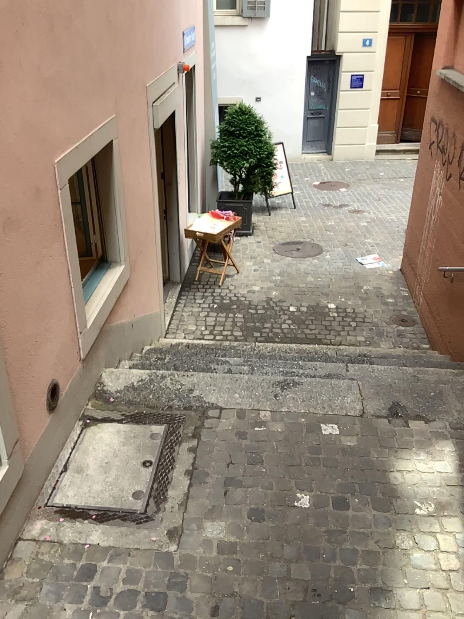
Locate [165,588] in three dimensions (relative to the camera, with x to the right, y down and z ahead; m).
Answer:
(-0.28, 1.18, 2.57)

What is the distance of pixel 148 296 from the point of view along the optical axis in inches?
189

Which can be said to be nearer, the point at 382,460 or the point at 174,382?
the point at 382,460

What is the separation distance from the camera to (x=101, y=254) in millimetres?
4045

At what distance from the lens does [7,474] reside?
2663 mm

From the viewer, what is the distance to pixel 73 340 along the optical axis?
3.45 m

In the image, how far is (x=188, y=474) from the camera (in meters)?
3.21

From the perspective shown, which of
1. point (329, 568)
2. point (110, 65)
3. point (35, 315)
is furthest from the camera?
point (110, 65)

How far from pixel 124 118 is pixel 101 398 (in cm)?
201

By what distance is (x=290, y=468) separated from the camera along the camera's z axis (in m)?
3.24

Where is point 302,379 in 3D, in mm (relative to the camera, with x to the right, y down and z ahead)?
(471, 469, 4015)

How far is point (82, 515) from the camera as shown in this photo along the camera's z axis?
2924mm

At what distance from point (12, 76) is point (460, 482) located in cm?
290

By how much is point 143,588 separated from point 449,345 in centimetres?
274

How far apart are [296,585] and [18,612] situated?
1.15 m

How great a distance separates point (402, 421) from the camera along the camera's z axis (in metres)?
3.60

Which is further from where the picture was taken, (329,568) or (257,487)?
(257,487)

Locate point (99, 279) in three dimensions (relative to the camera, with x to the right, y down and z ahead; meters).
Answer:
(-0.89, -0.20, 3.94)

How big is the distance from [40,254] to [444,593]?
2.35m

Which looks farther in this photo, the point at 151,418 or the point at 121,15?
the point at 121,15

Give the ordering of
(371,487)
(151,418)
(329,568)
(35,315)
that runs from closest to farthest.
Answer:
(329,568) < (35,315) < (371,487) < (151,418)

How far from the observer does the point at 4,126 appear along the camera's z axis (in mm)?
2390

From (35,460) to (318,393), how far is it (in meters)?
1.79
